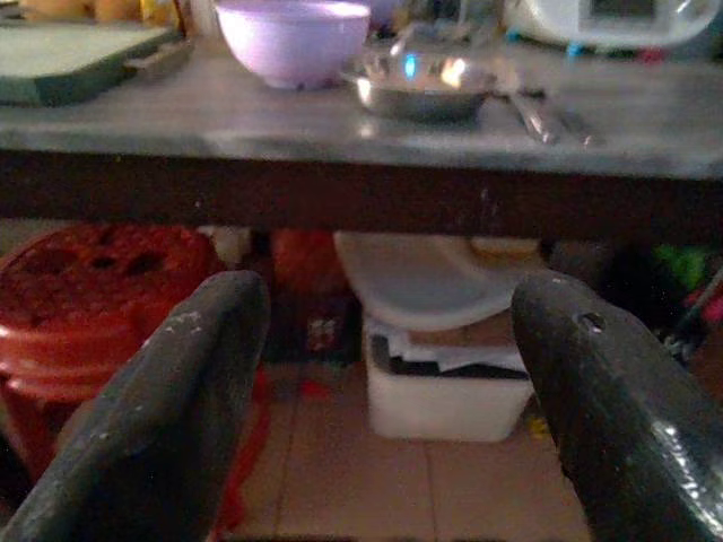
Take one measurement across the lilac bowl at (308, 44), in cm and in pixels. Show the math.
Actual size ≈ 11.8 cm
Opposite edges: (227, 44), (363, 44)
Apparent size = 363 - 227 = 136 px
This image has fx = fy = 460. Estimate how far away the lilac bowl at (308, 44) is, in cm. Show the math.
Depth = focal length · actual size / apparent size = 460 · 11.8 / 136 = 39.9 cm
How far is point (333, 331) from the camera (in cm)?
102.5
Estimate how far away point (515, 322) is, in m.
0.099
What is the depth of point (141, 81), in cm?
43.6
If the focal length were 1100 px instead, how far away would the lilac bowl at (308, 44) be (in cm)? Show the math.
Depth = focal length · actual size / apparent size = 1100 · 11.8 / 136 = 95.4 cm
